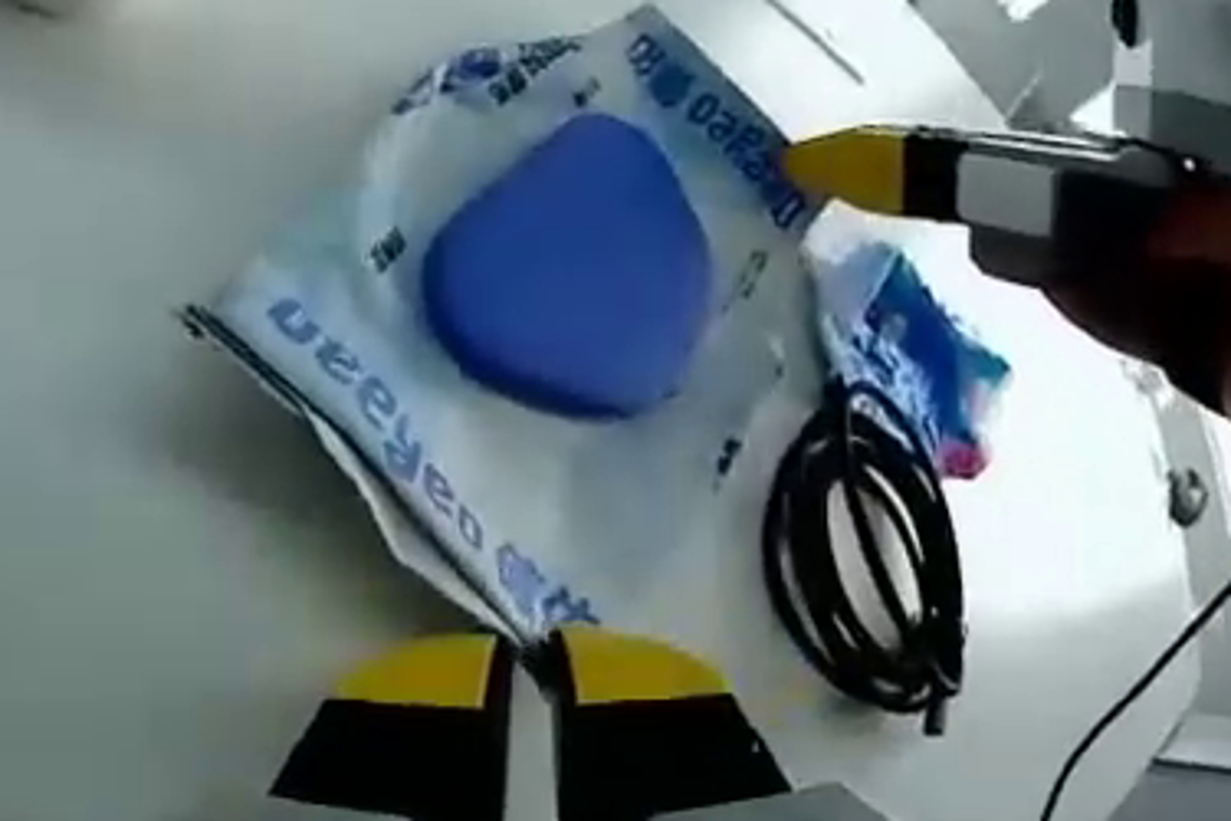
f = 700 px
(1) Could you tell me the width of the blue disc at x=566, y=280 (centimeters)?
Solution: 7
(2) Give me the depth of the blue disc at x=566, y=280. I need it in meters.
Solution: 0.17
